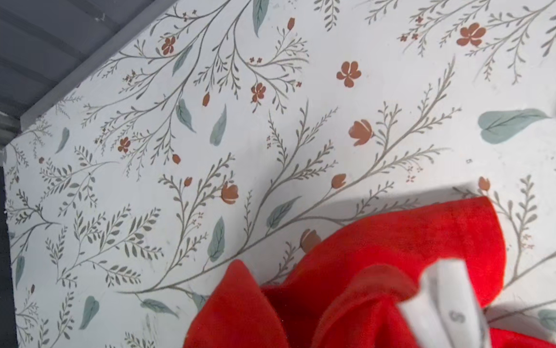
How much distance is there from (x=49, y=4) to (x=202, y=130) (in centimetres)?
20.5

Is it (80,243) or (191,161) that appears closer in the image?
(191,161)

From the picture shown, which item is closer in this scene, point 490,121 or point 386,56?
point 490,121

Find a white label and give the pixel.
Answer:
(449, 325)

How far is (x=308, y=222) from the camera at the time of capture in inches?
8.41

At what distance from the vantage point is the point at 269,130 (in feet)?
0.793

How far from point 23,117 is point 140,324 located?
0.321 meters

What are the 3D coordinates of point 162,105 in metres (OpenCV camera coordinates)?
(-0.099, -0.054, 0.299)

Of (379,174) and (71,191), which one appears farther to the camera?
(71,191)

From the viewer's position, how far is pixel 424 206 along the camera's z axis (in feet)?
0.576

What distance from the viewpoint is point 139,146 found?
0.303 meters

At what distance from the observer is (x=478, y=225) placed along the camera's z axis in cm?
14.6

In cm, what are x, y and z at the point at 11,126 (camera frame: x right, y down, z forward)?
(-32.8, -5.3, 44.1)

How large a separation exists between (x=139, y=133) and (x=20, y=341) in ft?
0.764

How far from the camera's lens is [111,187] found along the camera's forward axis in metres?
0.310

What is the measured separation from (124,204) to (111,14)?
19.3 cm

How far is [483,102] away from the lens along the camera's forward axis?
17.7 centimetres

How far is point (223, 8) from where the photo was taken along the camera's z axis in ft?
0.933
